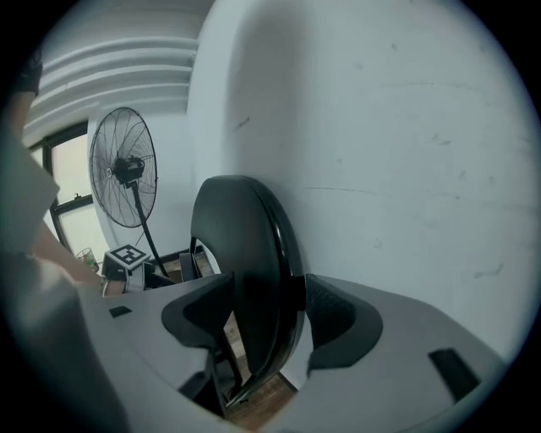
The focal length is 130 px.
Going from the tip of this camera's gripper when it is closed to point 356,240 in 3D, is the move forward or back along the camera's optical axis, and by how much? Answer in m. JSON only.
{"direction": "back", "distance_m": 0.030}

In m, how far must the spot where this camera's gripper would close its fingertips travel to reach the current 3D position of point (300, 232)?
0.052

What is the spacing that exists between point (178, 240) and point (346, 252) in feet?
5.246

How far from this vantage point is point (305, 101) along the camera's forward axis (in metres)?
0.083

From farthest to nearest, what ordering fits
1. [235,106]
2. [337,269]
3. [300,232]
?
[235,106], [300,232], [337,269]

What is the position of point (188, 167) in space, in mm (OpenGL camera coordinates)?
(-808, 474, -1112)

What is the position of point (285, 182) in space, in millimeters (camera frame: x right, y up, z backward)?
(15, 32, -122)

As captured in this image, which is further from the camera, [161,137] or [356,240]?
[161,137]

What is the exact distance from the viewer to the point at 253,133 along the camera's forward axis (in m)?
0.149

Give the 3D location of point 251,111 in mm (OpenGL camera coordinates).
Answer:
(-24, 140, -143)

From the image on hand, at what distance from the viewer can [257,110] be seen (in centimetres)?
13.3

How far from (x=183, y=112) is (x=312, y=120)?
1579 mm

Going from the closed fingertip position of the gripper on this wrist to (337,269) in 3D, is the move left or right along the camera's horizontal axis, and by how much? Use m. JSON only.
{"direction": "right", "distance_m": 0.062}

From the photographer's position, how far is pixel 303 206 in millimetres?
109

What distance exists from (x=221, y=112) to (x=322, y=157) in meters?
0.276

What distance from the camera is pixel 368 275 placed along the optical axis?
70 mm

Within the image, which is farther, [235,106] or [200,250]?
[200,250]

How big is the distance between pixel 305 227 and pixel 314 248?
2.0cm

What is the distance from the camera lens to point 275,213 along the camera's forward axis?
11.0 centimetres

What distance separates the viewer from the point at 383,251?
6.2 centimetres

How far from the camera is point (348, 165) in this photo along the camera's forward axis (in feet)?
0.238

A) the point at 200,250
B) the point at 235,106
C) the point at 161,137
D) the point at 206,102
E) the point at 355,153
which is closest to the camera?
the point at 355,153

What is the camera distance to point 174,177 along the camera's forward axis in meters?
1.060

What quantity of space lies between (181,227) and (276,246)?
4.854 feet

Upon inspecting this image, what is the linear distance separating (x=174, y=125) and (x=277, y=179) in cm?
150.3

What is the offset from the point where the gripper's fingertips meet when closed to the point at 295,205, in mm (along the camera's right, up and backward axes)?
(31, 62, -11)
